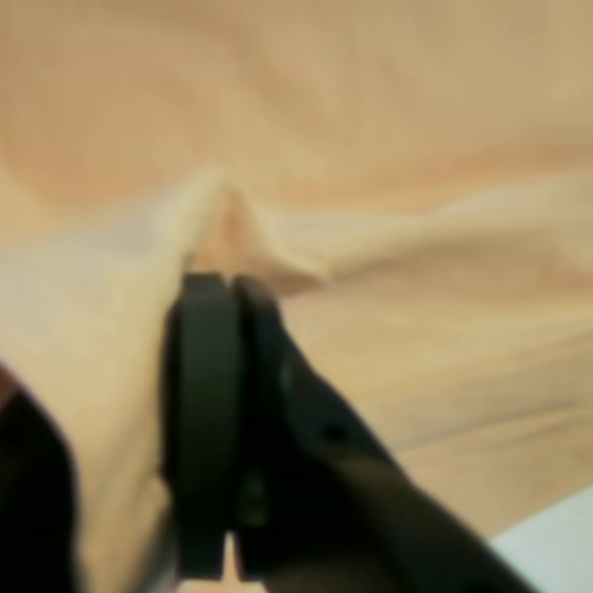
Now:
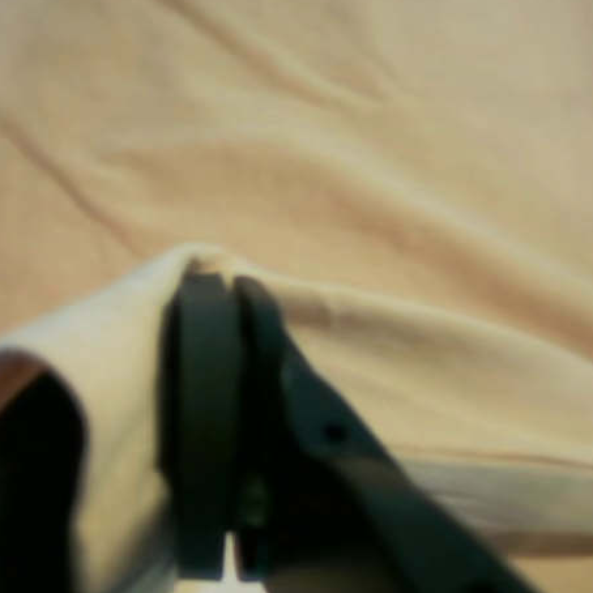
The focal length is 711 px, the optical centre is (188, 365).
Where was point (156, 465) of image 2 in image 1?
moved
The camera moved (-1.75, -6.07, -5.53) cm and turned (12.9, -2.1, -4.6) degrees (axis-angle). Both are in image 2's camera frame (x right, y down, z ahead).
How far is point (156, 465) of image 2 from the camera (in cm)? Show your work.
Match in image 1: it moved, so can't triangulate
Depth by eye ≈ 10.3 cm
